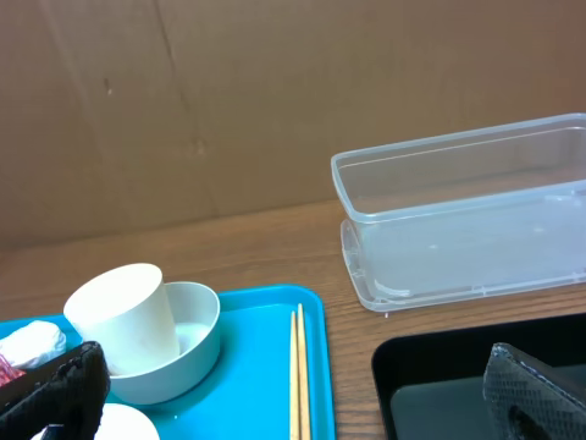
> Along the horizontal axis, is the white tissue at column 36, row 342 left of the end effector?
Yes.
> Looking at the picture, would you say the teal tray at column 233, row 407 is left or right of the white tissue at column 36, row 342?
right
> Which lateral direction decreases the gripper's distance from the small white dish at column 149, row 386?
left
